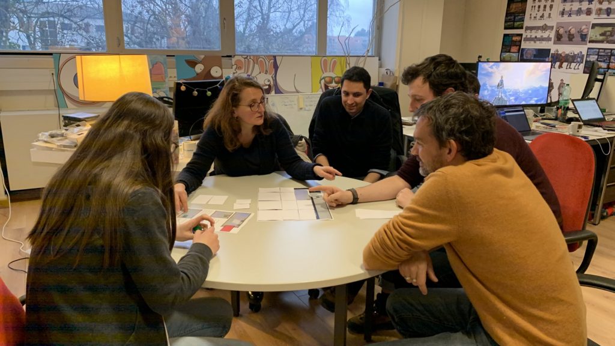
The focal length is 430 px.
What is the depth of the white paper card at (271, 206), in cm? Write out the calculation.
Opposite edges: (257, 205), (282, 205)
Actual size: about 9.8 cm
Size in the image = 282 - 257 = 25 px
Depth = focal length * actual size / size in the image = 430 * 9.8 / 25 = 168.6 cm
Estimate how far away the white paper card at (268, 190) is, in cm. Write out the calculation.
Opposite edges: (258, 189), (280, 189)
Actual size: about 9.8 cm
Size in the image = 280 - 258 = 22 px
Depth = focal length * actual size / size in the image = 430 * 9.8 / 22 = 191.5 cm
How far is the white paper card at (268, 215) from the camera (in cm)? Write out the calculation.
Opposite edges: (257, 215), (283, 215)
Actual size: about 9.7 cm
Size in the image = 283 - 257 = 26 px
Depth = focal length * actual size / size in the image = 430 * 9.7 / 26 = 160.4 cm
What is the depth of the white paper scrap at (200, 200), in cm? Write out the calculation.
Opposite edges: (191, 202), (211, 195)
Actual size: about 9.1 cm
Size in the image = sqrt((211 - 191)^2 + (202 - 195)^2) = 21 px
Depth = focal length * actual size / size in the image = 430 * 9.1 / 21 = 186.3 cm
